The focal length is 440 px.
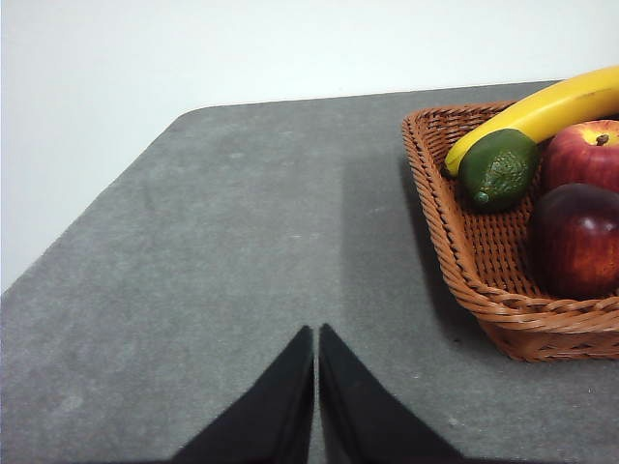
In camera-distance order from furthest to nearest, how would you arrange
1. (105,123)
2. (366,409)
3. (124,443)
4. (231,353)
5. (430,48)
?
(105,123), (430,48), (231,353), (124,443), (366,409)

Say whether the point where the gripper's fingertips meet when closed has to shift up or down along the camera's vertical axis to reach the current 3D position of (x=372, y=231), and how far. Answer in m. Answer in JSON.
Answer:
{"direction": "up", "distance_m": 0.030}

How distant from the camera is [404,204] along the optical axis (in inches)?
15.93

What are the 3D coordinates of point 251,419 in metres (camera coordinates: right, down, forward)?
(-0.011, 0.033, 0.077)

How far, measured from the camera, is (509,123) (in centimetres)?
38.5

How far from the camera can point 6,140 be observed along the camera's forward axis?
2.482 ft

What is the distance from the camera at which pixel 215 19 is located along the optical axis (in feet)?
2.128

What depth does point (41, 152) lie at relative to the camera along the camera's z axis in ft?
2.516

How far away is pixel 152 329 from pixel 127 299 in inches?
1.72

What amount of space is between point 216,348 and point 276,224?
0.476ft

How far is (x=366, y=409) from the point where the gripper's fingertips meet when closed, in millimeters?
44

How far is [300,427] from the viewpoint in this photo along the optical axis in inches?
3.76

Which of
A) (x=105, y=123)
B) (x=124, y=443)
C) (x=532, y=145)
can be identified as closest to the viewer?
(x=124, y=443)

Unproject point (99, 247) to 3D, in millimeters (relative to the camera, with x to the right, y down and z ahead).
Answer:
(-192, 14, 390)

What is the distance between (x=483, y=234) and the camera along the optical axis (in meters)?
0.336

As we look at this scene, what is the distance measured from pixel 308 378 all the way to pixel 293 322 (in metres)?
0.192

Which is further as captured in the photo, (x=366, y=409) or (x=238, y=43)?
(x=238, y=43)

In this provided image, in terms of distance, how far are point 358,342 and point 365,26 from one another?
52.7cm

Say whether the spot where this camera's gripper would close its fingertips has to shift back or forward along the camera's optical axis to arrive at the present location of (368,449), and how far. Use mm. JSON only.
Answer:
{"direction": "back", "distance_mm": 54}

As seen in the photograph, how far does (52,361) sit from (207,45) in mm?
532

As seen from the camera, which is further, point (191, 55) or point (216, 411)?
point (191, 55)

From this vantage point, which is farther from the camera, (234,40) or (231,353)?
(234,40)

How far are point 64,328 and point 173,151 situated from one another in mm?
323

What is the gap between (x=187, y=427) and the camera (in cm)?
23.4

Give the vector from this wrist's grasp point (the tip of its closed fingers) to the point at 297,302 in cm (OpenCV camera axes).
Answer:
(-1.5, 1.9, 18.4)

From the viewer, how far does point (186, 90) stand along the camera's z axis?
0.706 metres

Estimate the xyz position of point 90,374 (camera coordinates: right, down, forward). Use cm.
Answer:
(-13.9, 8.7, 27.0)
